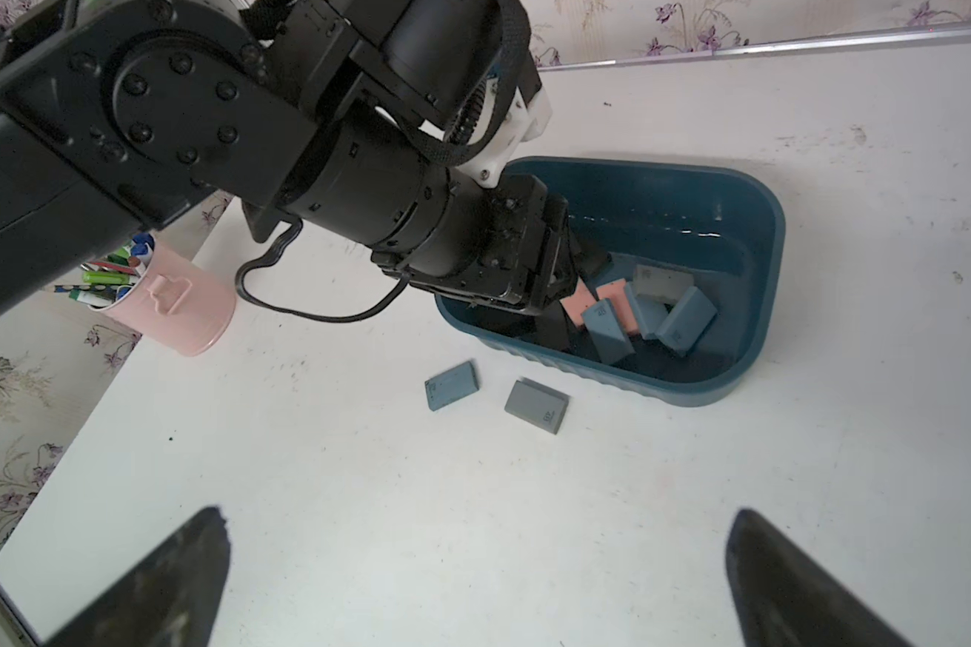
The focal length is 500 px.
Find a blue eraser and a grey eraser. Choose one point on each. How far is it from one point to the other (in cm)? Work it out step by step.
Blue eraser: pixel (692, 314), depth: about 36.6 cm
Grey eraser: pixel (534, 403), depth: about 39.0 cm
Gap in the image plane: about 13.2 cm
Depth gap = 39.0 - 36.6 = 2.4 cm
Straight-line distance = sqrt(gap in the image plane^2 + depth gap^2) = sqrt(13.2^2 + 2.4^2) = 13.4 cm
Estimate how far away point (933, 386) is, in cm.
30.4
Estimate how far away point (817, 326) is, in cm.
34.7
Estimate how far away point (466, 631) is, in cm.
33.7
